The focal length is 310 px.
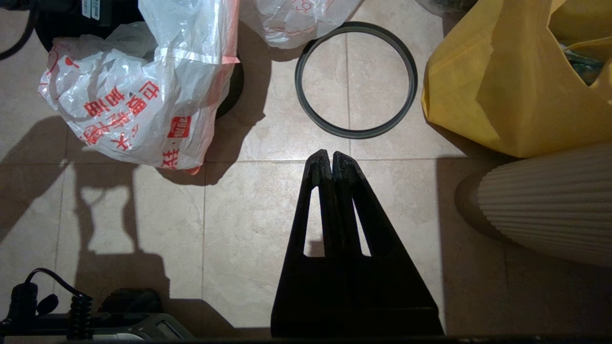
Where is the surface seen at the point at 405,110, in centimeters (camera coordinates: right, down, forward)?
(20.6, -12.9, 64.1)

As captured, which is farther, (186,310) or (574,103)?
(186,310)

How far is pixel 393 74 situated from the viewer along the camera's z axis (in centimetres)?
65.7

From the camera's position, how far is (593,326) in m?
0.593

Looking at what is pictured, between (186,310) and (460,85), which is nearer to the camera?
(460,85)

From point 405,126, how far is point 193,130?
0.425 meters

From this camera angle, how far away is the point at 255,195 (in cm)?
63.9

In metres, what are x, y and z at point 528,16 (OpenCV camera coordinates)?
(0.285, -0.199, 0.391)

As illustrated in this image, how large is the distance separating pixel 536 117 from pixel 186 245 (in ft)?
2.095

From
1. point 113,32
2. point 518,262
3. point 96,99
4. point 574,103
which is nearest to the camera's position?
point 574,103

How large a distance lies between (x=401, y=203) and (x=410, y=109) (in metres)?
0.200

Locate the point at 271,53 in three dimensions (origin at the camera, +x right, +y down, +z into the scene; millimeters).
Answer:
(-76, -260, 674)

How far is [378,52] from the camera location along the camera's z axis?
66.2 cm

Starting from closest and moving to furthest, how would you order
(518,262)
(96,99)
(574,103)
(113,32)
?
(574,103)
(96,99)
(113,32)
(518,262)

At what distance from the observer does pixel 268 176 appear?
643mm

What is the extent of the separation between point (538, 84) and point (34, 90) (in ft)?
3.088

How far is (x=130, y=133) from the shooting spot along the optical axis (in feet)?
1.252

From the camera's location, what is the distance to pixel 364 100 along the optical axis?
2.143 ft

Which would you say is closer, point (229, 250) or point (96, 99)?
point (96, 99)

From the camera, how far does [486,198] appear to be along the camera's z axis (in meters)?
0.516

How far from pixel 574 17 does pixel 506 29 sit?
8.9cm

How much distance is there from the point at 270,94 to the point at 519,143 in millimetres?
467

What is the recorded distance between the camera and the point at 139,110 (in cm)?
38.6
